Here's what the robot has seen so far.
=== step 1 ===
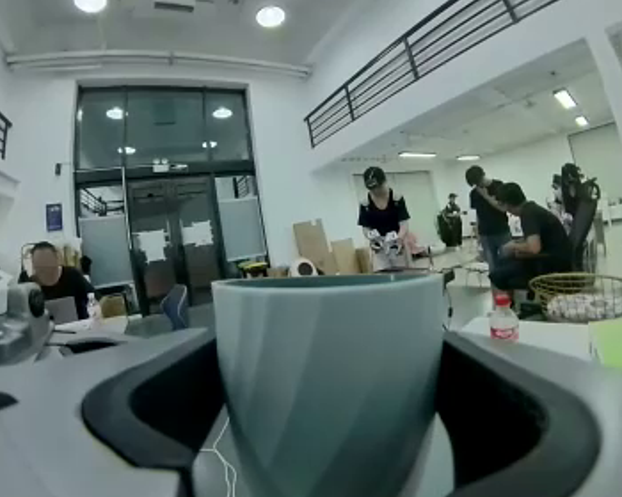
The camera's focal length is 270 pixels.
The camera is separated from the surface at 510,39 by 185 cm.
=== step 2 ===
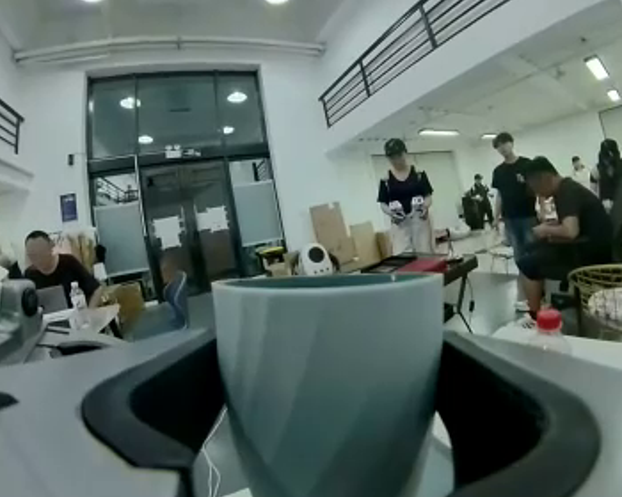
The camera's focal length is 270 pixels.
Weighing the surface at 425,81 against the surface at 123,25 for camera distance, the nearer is the surface at 425,81.
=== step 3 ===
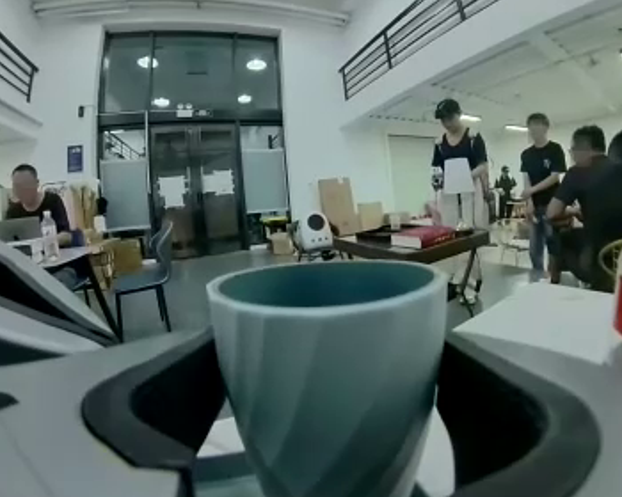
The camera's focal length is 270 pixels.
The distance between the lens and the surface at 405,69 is 324 cm.
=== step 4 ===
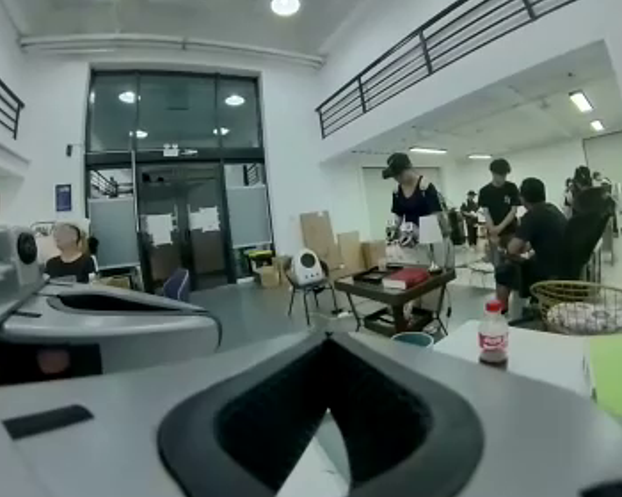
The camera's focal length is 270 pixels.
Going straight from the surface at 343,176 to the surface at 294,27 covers 367 cm.
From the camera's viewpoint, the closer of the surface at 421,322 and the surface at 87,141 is the surface at 421,322.
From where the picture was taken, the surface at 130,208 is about 456 cm away.
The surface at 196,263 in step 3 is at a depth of 464 cm.
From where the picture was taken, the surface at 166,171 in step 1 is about 484 cm away.
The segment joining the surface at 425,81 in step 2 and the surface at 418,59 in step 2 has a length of 37 cm.
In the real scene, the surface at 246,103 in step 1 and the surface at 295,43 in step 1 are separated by 187 cm, point to point.
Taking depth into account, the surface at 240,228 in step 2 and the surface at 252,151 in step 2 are 163 cm apart.
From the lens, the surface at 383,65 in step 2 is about 362 cm away.
